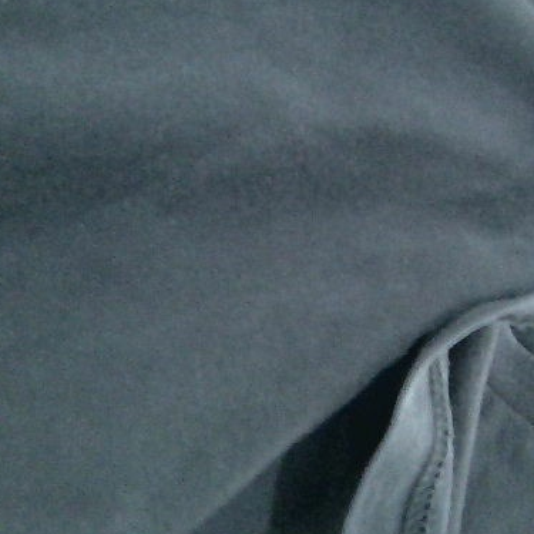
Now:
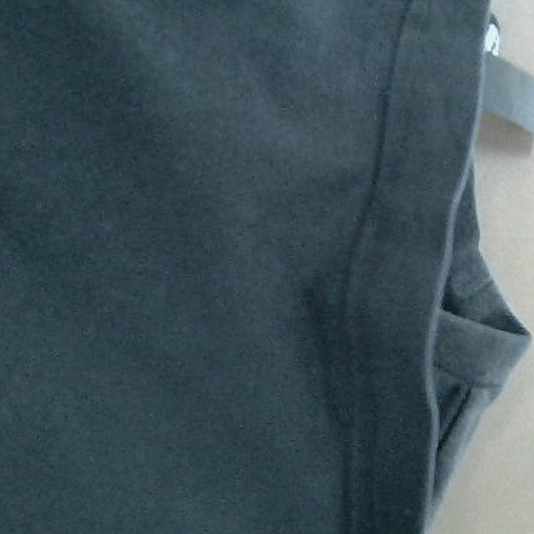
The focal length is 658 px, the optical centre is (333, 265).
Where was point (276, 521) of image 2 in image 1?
out of view
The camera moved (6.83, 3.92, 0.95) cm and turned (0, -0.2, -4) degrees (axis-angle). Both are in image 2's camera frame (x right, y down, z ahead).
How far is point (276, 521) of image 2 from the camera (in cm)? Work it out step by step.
Match in image 1: out of view, so can't triangulate
Depth ≈ 15.9 cm
